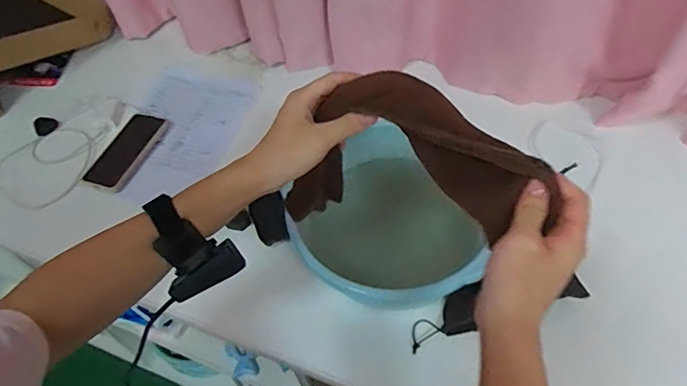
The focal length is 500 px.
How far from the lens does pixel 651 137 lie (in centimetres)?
80.4

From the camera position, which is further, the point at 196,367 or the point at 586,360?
the point at 196,367

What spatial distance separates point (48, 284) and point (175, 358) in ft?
3.103

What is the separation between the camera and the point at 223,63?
3.139 ft

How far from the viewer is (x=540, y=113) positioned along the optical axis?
2.695 feet

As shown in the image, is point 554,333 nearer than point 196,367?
Yes

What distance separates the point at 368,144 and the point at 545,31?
0.314 metres

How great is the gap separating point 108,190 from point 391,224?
1.455 feet

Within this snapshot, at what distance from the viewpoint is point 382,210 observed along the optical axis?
720 mm

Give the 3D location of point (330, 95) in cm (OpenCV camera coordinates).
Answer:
(-1.2, -8.8, 45.4)

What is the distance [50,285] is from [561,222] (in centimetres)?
40.0

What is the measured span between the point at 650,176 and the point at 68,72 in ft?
3.381

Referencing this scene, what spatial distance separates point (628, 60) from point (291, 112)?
0.549m

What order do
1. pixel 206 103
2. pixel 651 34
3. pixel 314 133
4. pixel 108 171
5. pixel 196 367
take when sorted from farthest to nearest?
pixel 196 367 > pixel 206 103 > pixel 108 171 > pixel 651 34 > pixel 314 133

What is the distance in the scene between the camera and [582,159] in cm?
75.1

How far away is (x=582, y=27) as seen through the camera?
0.719m

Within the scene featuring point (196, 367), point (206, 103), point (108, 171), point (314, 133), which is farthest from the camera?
point (196, 367)

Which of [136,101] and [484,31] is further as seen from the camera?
[136,101]

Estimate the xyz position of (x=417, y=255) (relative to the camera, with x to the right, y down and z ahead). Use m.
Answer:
(0.105, 0.088, 0.716)

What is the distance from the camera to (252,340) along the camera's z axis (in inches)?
25.84

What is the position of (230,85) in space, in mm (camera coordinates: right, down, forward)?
(-208, -198, 927)

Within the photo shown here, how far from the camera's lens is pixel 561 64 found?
30.46 inches

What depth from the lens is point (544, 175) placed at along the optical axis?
38.6 cm
